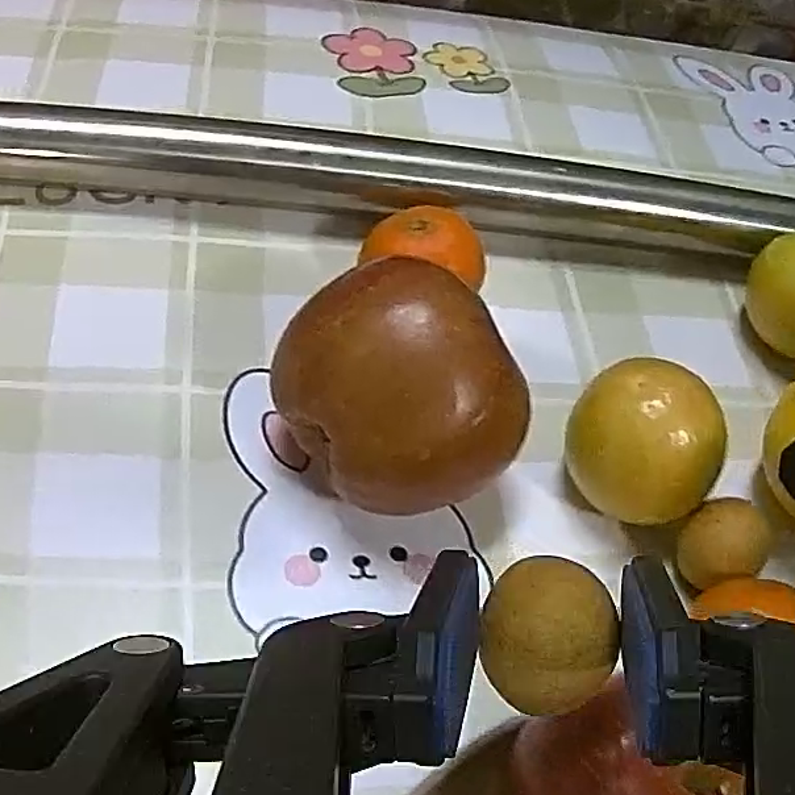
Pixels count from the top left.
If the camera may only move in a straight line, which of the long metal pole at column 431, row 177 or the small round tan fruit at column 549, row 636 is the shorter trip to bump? the small round tan fruit
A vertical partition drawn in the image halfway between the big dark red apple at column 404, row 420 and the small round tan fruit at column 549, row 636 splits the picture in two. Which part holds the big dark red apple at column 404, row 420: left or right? left
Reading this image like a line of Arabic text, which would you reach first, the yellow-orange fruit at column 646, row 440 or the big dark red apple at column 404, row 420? the yellow-orange fruit
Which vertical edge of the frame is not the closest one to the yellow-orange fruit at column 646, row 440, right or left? left
